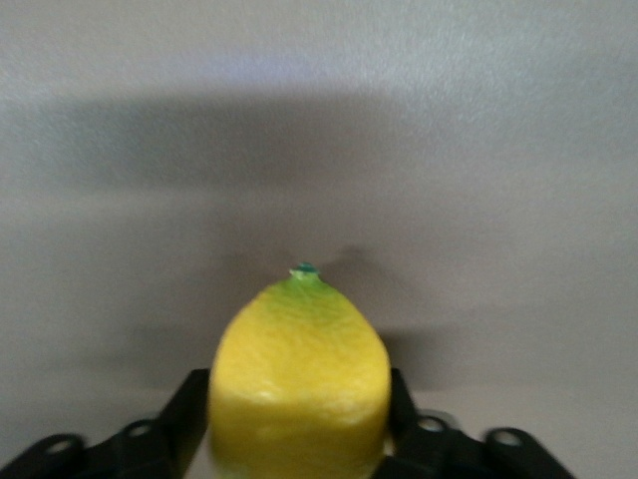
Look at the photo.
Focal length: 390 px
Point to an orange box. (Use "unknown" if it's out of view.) unknown
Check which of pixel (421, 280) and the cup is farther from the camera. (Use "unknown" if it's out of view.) unknown
